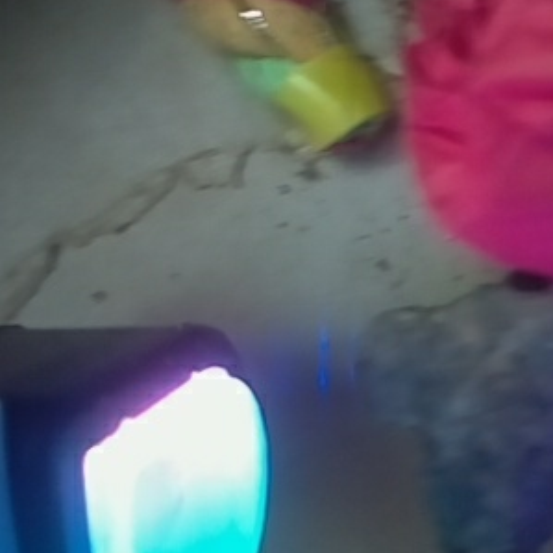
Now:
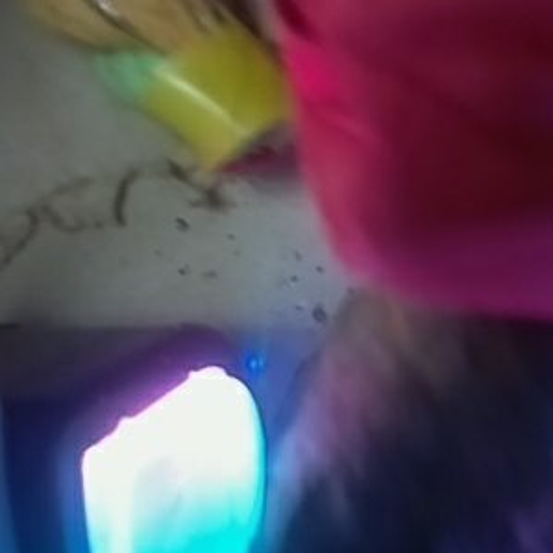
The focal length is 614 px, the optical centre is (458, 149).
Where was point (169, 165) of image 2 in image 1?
[280, 143]
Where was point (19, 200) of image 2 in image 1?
[162, 162]
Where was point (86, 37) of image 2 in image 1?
[240, 46]
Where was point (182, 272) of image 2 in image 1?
[283, 226]
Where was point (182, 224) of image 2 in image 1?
[286, 189]
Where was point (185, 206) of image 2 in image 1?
[290, 175]
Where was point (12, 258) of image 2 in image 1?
[153, 205]
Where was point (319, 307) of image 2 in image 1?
[384, 260]
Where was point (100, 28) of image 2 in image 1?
[253, 41]
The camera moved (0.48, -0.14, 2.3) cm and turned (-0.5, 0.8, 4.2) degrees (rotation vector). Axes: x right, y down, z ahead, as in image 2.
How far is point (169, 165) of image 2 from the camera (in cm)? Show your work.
Match in image 1: (280, 143)
Lens distortion: small
With the camera's turn undone = (280, 143) rotated by (0.5, -0.8, -4.2) degrees = (271, 151)
Parallax in x = 271 - 169 = 102 px
Pixels from centre = 271 - 458 = -187 px
Depth = (focal length · move right - pixels from centre · move ahead) / parallax = (614 · 0.48 - (-187) · 2.3) / 102 = (294.72 - (-430.1)) / 102 = 724.82 / 102 = 7.1 cm
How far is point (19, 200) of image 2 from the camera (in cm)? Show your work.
Match in image 1: (162, 162)
Lens distortion: too large to triangulate
Depth ≈ 6.8 cm
